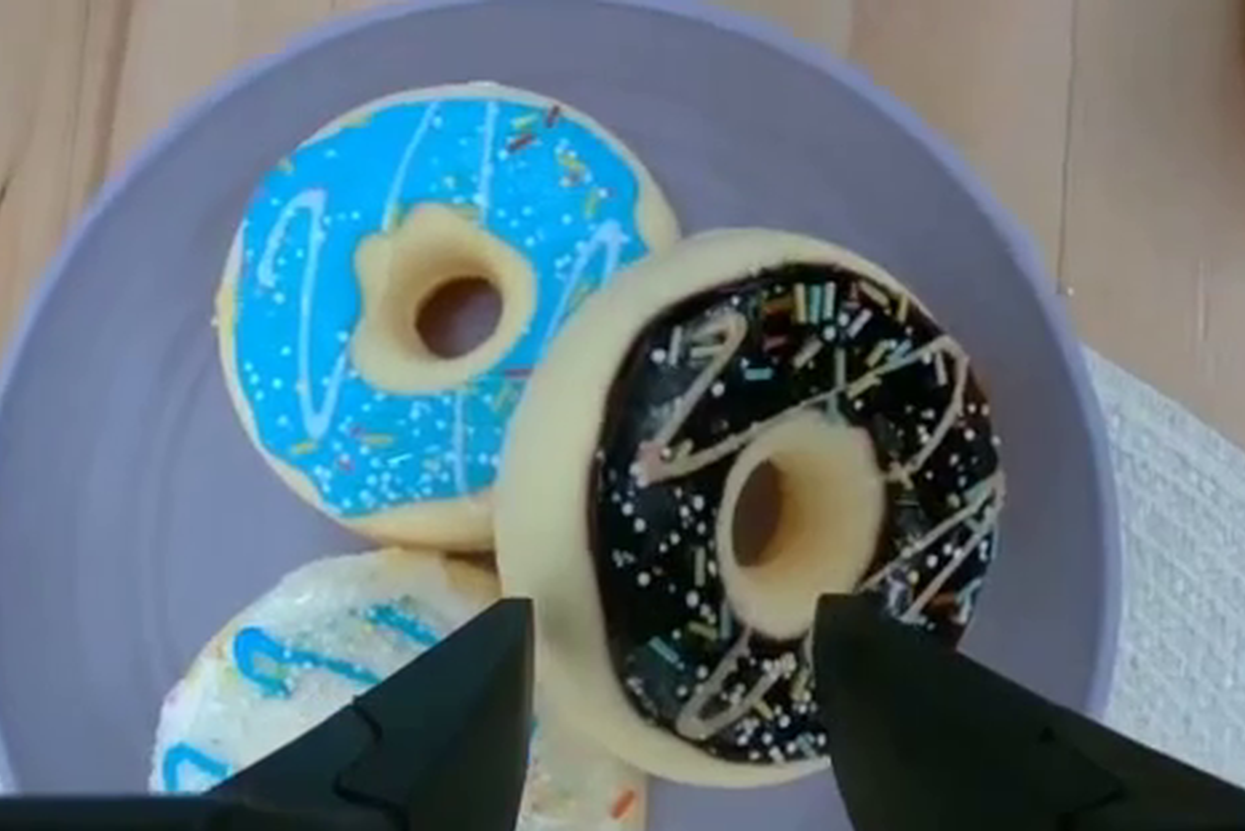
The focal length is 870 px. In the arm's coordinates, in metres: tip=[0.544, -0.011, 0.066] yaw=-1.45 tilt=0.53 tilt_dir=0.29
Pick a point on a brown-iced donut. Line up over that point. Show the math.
Brown-iced donut: pixel (770, 509)
Spot straight below the gripper: (682, 641)
Offset right in the image ≈ 0.013 m
Offset up in the image ≈ 0.019 m
Image right, in the arm's axes = (cos(yaw), sin(yaw)) = (cos(-1.45), sin(-1.45)) = (0.121, -0.993)
Image up, in the arm's axes = (-sin(yaw), cos(yaw)) = (0.993, 0.121)
Move = offset right × image right + offset up × image up = 0.013 × (0.121, -0.993) + 0.019 × (0.993, 0.121) = (0.020, -0.011) m
New position = tip + move = (0.544, -0.011) + (0.020, -0.011) = (0.564, -0.022) m
Length of the move = √(0.020² + (-0.011)²) = 0.023 m
Lined up to begin with (within 0.02 m)? 0.023 ≥ 0.02, so no
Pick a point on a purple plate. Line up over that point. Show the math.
Purple plate: pixel (89, 509)
Spot straight below the gripper: (682, 641)
Offset right in the image ≈ -0.110 m
Offset up in the image ≈ 0.024 m
Image right, in the arm's axes = (cos(yaw), sin(yaw)) = (cos(-1.45), sin(-1.45)) = (0.121, -0.993)
Image up, in the arm's axes = (-sin(yaw), cos(yaw)) = (0.993, 0.121)
Move = offset right × image right + offset up × image up = -0.110 × (0.121, -0.993) + 0.024 × (0.993, 0.121) = (0.011, 0.112) m
New position = tip + move = (0.544, -0.011) + (0.011, 0.112) = (0.555, 0.101) m
Length of the move = √(0.011² + 0.112²) = 0.113 m
Lined up to begin with (within 0.02 m)? 0.113 ≥ 0.02, so no
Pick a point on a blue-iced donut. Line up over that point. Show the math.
Blue-iced donut: pixel (431, 305)
Spot straight below the gripper: (682, 641)
Offset right in the image ≈ -0.044 m
Offset up in the image ≈ 0.060 m
Image right, in the arm's axes = (cos(yaw), sin(yaw)) = (cos(-1.45), sin(-1.45)) = (0.121, -0.993)
Image up, in the arm's axes = (-sin(yaw), cos(yaw)) = (0.993, 0.121)
Move = offset right × image right + offset up × image up = -0.044 × (0.121, -0.993) + 0.060 × (0.993, 0.121) = (0.054, 0.051) m
New position = tip + move = (0.544, -0.011) + (0.054, 0.051) = (0.598, 0.040) m
Length of the move = √(0.054² + 0.051²) = 0.074 m
Lined up to begin with (within 0.02 m)? 0.074 ≥ 0.02, so no
